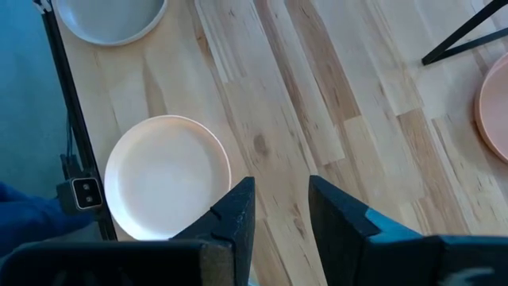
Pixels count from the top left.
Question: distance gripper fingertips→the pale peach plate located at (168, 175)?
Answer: Roughly 31.3 cm.

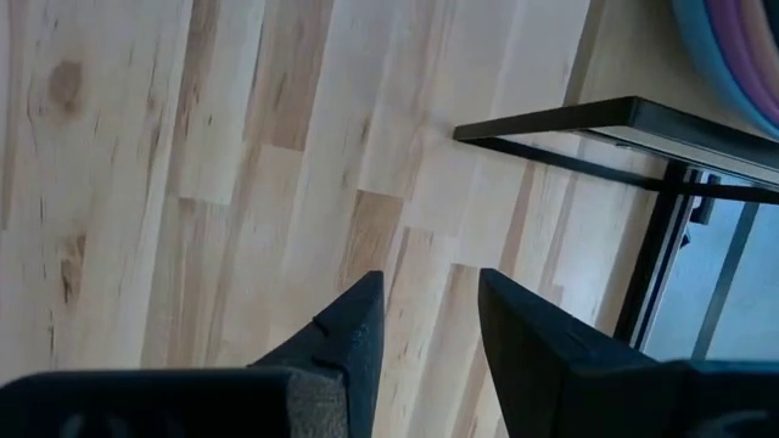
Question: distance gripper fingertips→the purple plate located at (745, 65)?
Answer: Roughly 13.9 cm.

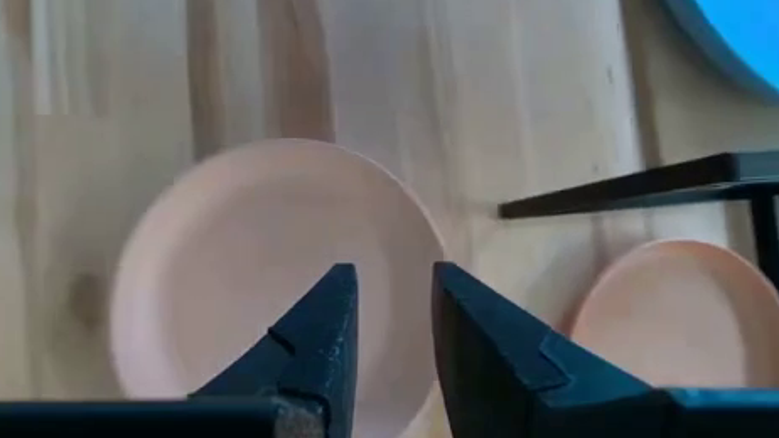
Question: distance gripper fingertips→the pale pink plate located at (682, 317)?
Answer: Roughly 37.5 cm.

